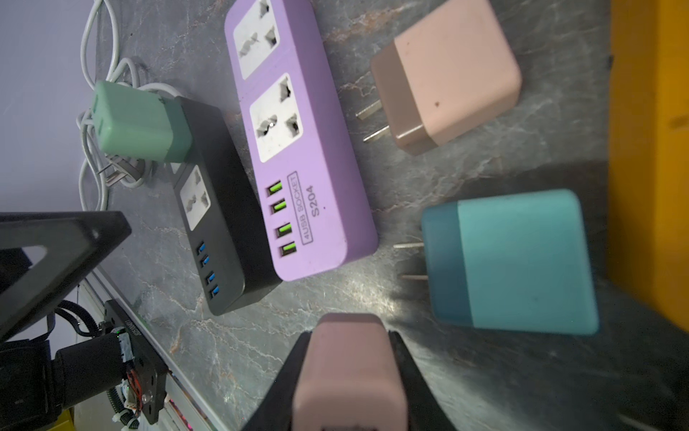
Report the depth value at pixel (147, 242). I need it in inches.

Measured from the camera, pixel (147, 242) is 12.1 inches away.

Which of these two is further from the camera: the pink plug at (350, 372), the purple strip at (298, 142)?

Between the pink plug at (350, 372) and the purple strip at (298, 142), the object deeper in the scene is the purple strip.

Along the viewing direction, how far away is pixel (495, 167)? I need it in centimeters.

From where the picture was taken, pixel (495, 167) is about 10.1 centimeters away.

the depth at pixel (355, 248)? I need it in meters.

The camera is separated from pixel (355, 248) by 0.110 meters.

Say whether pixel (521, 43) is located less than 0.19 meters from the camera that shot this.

yep

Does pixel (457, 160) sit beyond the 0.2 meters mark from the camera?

nope

